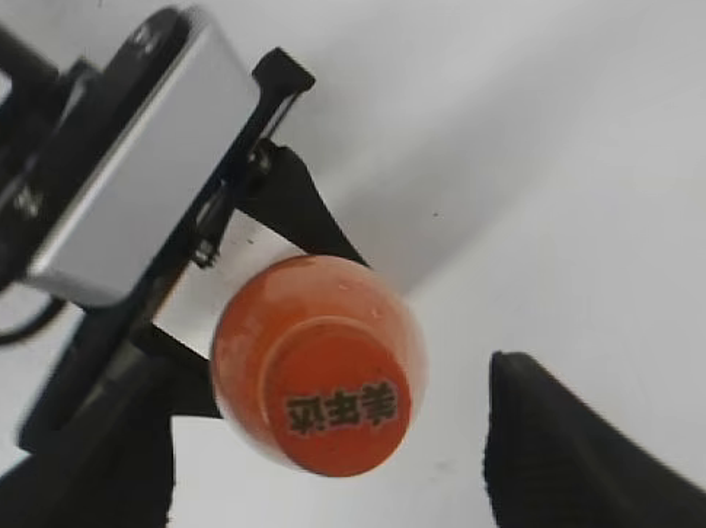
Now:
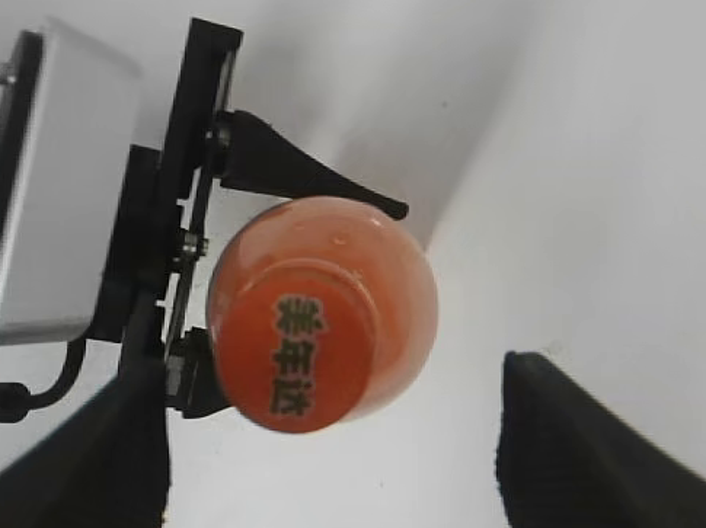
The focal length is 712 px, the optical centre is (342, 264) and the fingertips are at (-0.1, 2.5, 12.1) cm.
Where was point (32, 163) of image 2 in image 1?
[139, 137]
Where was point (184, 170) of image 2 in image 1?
[218, 179]
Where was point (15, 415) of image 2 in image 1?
out of view
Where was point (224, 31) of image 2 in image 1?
[302, 73]
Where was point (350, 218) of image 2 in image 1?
[382, 295]
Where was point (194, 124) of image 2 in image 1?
[244, 143]
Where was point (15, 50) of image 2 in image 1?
[160, 21]
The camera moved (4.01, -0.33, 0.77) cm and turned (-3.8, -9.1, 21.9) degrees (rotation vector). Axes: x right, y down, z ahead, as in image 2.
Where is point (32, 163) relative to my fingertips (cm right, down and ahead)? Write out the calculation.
Same point in image 1: (139, 137)
Lens distortion: small
With the camera's turn undone = (139, 137) rotated by (3.8, 9.1, -21.9) degrees = (213, 156)
Shift in x = 213 - 32 = 181 px
Pixels from centre = 213 - 342 = -129 px
Depth = (focal length * move right - pixels from centre * move ahead) / shift = (712 * 4.01 - (-129) * 0.77) / 181 = (2855.12 - (-99.33)) / 181 = 2954.45 / 181 = 16.3 cm
Right of the camera = (x - centre x) * depth / focal length = (32 - 342) * 16.3 / 712 = -7.1 cm
Down from the camera = (y - centre y) * depth / focal length = (163 - 264) * 16.3 / 712 = -2.3 cm
From the fingertips = (right, down, depth) - fingertips = (-7.1, -2.3, 16.3) - (-0.1, 2.5, 12.1) = (-7.0, -4.8, 4.2) cm
Would closing now pinch that exact spot? no
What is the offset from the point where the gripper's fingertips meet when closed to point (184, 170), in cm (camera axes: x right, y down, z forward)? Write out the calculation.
Same point in image 1: (218, 179)
Lens distortion: small
With the camera's turn undone = (218, 179) rotated by (3.8, 9.1, -21.9) degrees = (298, 165)
Shift in x = 298 - 184 = 114 px
Pixels from centre = 298 - 342 = -44 px
Depth = (focal length * move right - pixels from centre * move ahead) / shift = (712 * 4.01 - (-44) * 0.77) / 114 = (2855.12 - (-33.88)) / 114 = 2889 / 114 = 25.3 cm
Right of the camera = (x - centre x) * depth / focal length = (184 - 342) * 25.3 / 712 = -5.6 cm
Down from the camera = (y - centre y) * depth / focal length = (170 - 264) * 25.3 / 712 = -3.3 cm
From the fingertips = (right, down, depth) - fingertips = (-5.6, -3.3, 25.3) - (-0.1, 2.5, 12.1) = (-5.5, -5.8, 13.2) cm
Would closing now pinch that exact spot? no
